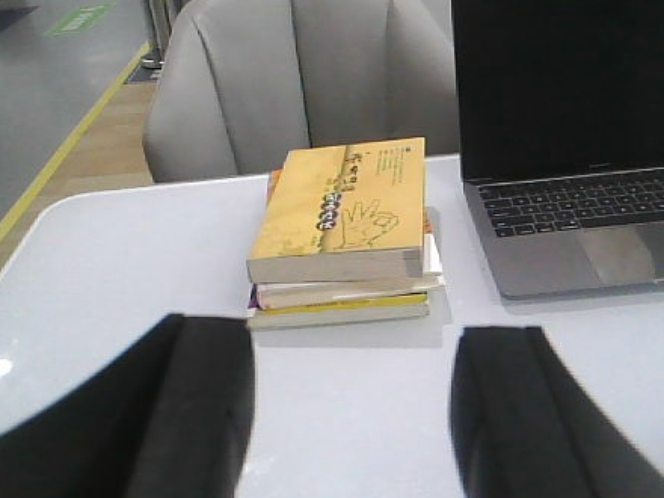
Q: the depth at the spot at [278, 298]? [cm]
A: About 62.3 cm from the camera.
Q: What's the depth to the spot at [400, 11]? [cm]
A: Roughly 107.7 cm.
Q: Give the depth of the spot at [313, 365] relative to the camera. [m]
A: Around 0.588 m.
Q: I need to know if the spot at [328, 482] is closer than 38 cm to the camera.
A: No
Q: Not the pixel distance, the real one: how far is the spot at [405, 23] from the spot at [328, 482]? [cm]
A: Estimated: 76.3 cm.
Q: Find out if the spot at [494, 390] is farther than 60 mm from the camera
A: Yes
